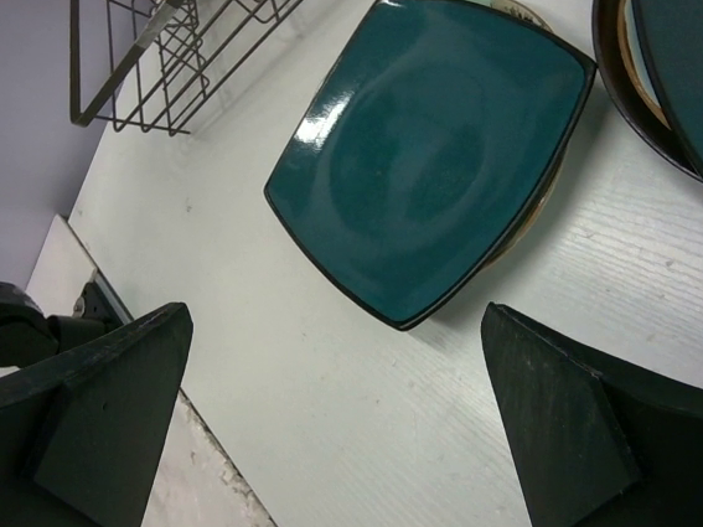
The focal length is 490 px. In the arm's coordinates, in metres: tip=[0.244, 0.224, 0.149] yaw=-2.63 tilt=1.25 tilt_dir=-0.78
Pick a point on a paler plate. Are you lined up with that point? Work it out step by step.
Paler plate: pixel (501, 5)
Where the gripper would land if lowered vertically: (514, 345)
Offset right in the image ≈ 0.022 m (measured parallel to the ground, though from here the point appears left of the landing spot)
Offset up in the image ≈ 0.191 m
Image right, in the arm's axes = (cos(yaw), sin(yaw)) = (cos(-2.63), sin(-2.63)) = (-0.872, -0.490)
Image up, in the arm's axes = (-sin(yaw), cos(yaw)) = (0.490, -0.872)
Move = offset right * image right + offset up * image up = 0.022 * (-0.872, -0.490) + 0.191 * (0.490, -0.872) = (0.074, -0.177) m
New position = tip + move = (0.244, 0.224) + (0.074, -0.177) = (0.318, 0.047) m
Distance to move = sqrt(0.074^2 + (-0.177)^2) = 0.192 m
Lined up (within 0.02 m)? 0.192 >= 0.02, so no
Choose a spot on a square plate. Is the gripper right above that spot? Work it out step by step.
Square plate: pixel (437, 154)
Where the gripper would land if lowered vertically: (514, 345)
Offset right in the image ≈ -0.023 m
Offset up in the image ≈ 0.109 m
Image right, in the arm's axes = (cos(yaw), sin(yaw)) = (cos(-2.63), sin(-2.63)) = (-0.872, -0.490)
Image up, in the arm's axes = (-sin(yaw), cos(yaw)) = (0.490, -0.872)
Move = offset right * image right + offset up * image up = -0.023 * (-0.872, -0.490) + 0.109 * (0.490, -0.872) = (0.073, -0.084) m
New position = tip + move = (0.244, 0.224) + (0.073, -0.084) = (0.317, 0.140) m
Distance to move = sqrt(0.073^2 + (-0.084)^2) = 0.111 m
Lined up (within 0.02 m)? 0.111 >= 0.02, so no
